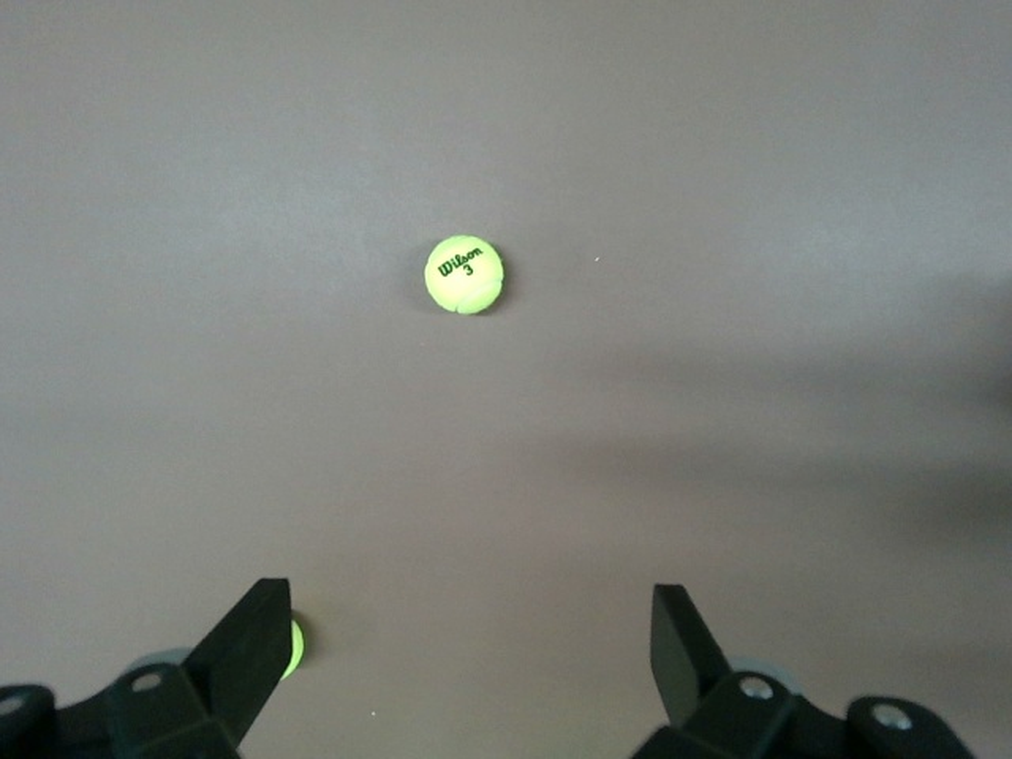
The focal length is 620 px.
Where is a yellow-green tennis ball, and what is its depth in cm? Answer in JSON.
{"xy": [465, 264], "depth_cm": 51.6}
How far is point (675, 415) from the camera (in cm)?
59.6
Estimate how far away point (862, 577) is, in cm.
62.0
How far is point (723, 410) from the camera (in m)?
0.595
